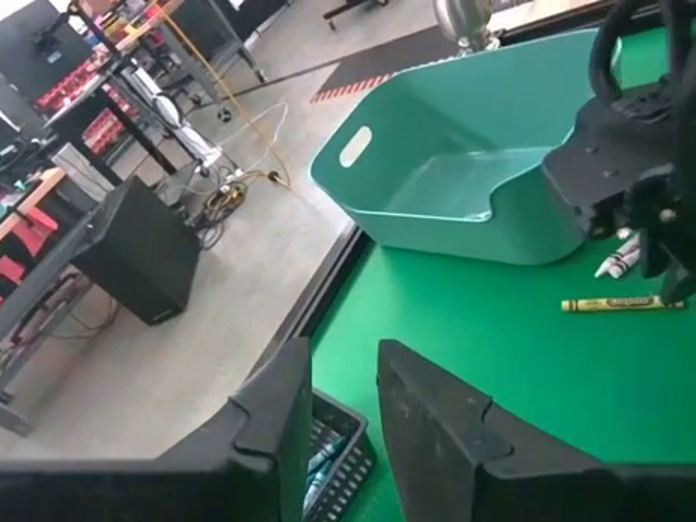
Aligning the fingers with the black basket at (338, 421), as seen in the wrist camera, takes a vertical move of 191mm down.
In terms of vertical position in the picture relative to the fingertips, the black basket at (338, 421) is further down.
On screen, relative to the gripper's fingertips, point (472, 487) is lower.
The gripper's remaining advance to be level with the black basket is 234mm.
